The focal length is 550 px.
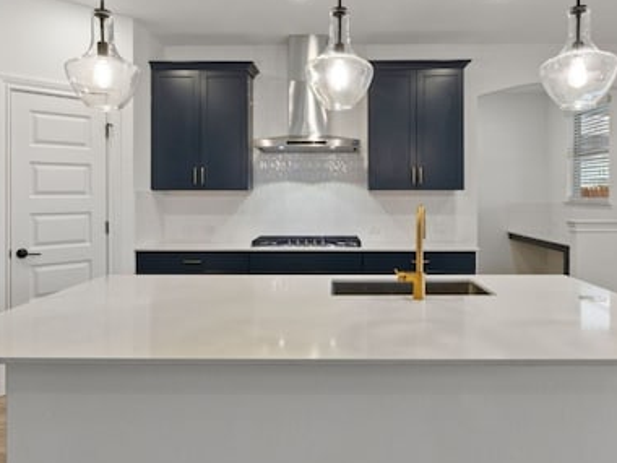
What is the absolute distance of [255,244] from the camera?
4.52 m

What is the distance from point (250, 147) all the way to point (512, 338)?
3295 millimetres

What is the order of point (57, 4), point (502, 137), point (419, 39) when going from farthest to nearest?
point (502, 137), point (419, 39), point (57, 4)

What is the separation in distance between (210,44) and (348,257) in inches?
88.1

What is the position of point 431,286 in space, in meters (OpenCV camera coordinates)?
(0.62, 0.28, 2.77)

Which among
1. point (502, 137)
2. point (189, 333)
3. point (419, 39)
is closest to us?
point (189, 333)

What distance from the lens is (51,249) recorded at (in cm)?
376

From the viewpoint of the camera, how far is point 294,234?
488 centimetres

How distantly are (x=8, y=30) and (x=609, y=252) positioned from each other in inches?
190

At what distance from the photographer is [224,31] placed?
14.3 ft

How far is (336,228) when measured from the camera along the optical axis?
487cm

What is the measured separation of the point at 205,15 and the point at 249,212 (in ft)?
5.58

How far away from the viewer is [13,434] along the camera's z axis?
185cm

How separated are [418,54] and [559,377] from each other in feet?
11.7

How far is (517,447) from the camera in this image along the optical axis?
1792 mm

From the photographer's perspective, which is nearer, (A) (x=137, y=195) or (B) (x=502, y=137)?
(A) (x=137, y=195)

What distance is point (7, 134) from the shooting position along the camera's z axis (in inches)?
140

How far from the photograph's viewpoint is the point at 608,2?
3663mm

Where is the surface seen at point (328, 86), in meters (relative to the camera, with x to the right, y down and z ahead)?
(0.08, -0.56, 2.06)

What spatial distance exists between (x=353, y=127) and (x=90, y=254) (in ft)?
7.82

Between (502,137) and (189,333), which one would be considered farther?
(502,137)

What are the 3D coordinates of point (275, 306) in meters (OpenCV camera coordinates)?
(-0.13, 0.29, 2.14)
